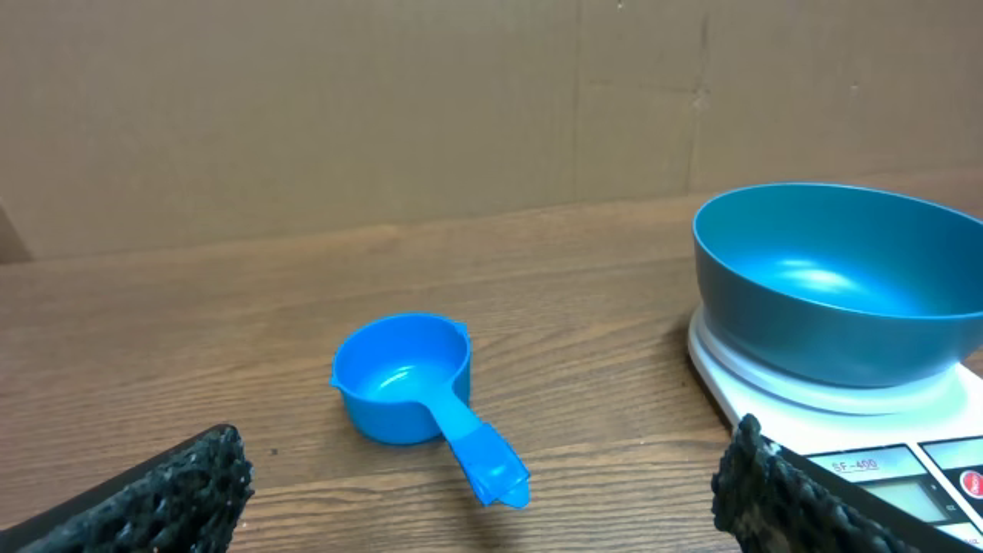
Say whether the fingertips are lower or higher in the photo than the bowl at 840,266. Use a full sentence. In the photo, the fingertips appear lower than the bowl at 840,266.
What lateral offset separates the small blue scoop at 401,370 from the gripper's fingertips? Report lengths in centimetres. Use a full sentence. The lateral move that lines the hand up with the small blue scoop at 401,370 is 6.5 cm left.
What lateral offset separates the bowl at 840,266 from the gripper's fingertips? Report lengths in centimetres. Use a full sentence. The lateral move that lines the hand up with the bowl at 840,266 is 25.1 cm right.
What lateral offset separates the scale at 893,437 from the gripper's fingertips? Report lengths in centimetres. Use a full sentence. The lateral move that lines the hand up with the scale at 893,437 is 21.5 cm right.
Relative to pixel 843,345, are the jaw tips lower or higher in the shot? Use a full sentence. The jaw tips are lower in the shot.
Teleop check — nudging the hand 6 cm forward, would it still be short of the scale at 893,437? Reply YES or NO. YES
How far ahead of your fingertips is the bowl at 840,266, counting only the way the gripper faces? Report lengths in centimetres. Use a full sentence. Along where the gripper points, the separation between its tips and the bowl at 840,266 is 25.5 cm.
